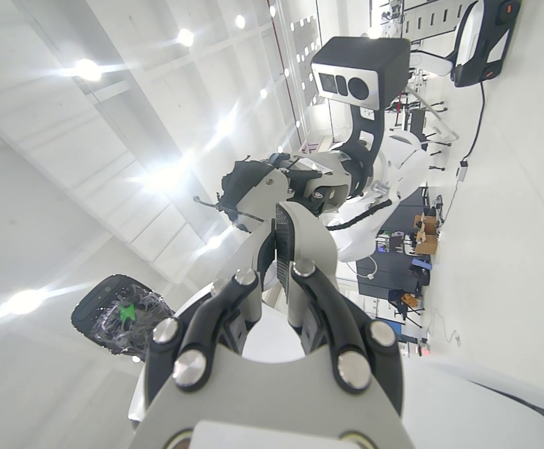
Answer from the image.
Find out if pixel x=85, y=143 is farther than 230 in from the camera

no

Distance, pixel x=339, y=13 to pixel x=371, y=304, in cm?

759.5 cm

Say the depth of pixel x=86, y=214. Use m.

2.977 m

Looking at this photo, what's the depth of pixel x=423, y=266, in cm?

407.3 cm

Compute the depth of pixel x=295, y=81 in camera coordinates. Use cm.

649.1 cm

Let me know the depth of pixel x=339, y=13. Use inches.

211.6 in

